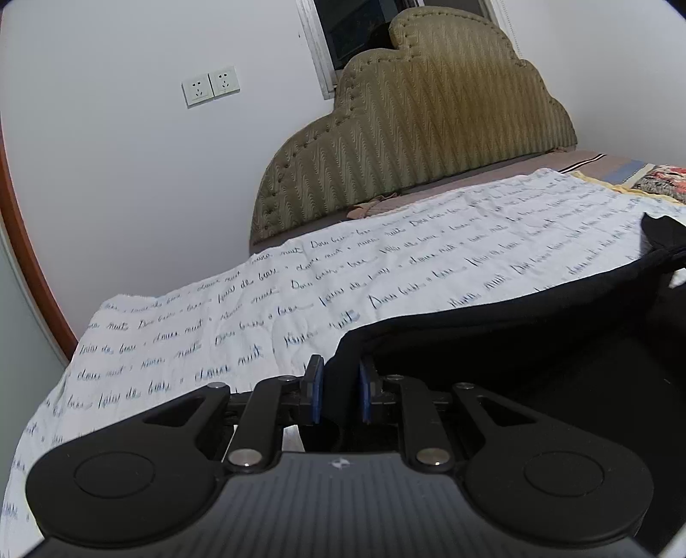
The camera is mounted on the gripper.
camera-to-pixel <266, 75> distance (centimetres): 84.4
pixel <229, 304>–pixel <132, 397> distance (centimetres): 21.5
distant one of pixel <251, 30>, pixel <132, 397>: pixel <251, 30>
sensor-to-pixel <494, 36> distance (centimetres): 107.2
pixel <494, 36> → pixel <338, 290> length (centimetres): 156.3
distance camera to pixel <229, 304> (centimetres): 48.3
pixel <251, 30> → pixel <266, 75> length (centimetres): 19.8
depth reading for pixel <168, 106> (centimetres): 75.2
